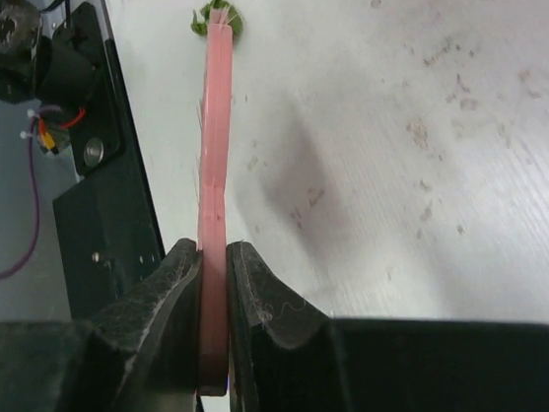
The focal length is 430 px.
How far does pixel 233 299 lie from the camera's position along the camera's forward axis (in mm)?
109

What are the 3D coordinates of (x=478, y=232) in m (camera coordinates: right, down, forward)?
(0.117, 0.015, 0.263)

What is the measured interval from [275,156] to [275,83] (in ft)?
0.195

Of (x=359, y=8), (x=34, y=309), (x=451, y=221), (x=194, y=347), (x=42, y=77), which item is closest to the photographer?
(x=194, y=347)

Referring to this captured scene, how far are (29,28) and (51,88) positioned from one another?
0.062m

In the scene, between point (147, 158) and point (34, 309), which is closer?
point (147, 158)

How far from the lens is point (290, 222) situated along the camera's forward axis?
32.0 centimetres

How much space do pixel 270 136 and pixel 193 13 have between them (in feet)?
0.513

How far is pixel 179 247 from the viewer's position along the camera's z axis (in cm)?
12.8

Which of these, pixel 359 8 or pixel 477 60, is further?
pixel 359 8

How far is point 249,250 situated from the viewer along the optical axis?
0.416ft

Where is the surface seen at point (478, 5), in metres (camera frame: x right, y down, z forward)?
(0.125, -0.124, 0.276)

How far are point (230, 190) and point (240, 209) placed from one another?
19 millimetres

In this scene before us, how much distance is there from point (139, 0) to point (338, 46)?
24.0 cm

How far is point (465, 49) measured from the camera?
277mm

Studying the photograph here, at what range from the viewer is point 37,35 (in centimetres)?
35.4

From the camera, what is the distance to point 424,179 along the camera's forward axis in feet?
0.919

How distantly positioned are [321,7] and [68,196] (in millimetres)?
318

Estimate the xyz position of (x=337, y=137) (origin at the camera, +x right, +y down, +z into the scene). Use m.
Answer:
(0.044, -0.049, 0.310)

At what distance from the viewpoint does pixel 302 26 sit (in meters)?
0.334

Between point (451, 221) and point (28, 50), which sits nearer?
point (451, 221)

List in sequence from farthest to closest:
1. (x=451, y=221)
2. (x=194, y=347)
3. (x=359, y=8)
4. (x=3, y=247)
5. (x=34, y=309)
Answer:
(x=3, y=247) > (x=34, y=309) > (x=359, y=8) > (x=451, y=221) > (x=194, y=347)

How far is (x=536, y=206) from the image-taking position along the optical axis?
252 millimetres
